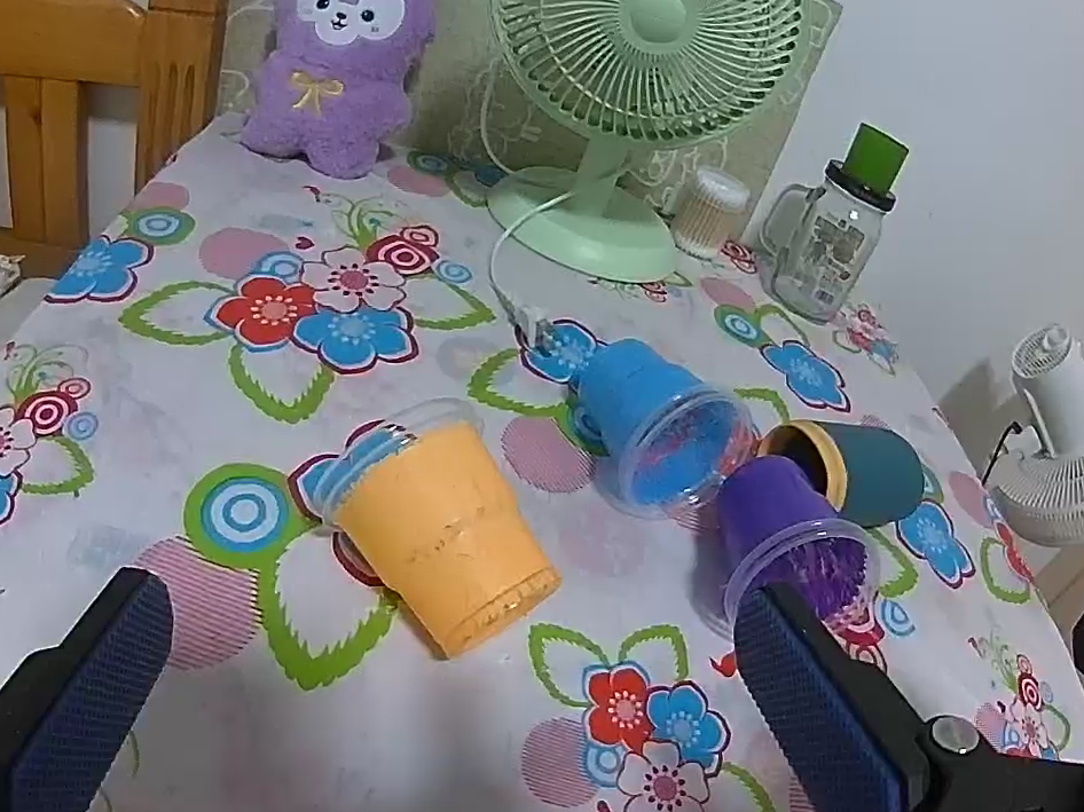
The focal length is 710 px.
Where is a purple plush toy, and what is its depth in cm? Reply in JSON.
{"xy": [342, 69], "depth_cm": 52.9}
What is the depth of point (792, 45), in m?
0.406
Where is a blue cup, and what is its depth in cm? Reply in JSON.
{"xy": [650, 422], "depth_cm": 32.5}
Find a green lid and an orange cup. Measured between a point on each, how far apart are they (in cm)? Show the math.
Green lid: pixel (876, 157), depth ≈ 52.1 cm
Orange cup: pixel (445, 534), depth ≈ 24.5 cm
Gap in the image plane ≈ 45.6 cm
Depth gap = 52.1 - 24.5 = 27.6 cm
Straight-line distance = √(gap in the image plane² + depth gap²) = √(45.6² + 27.6²) = 53.3 cm
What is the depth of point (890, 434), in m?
0.385
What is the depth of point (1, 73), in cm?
57.0
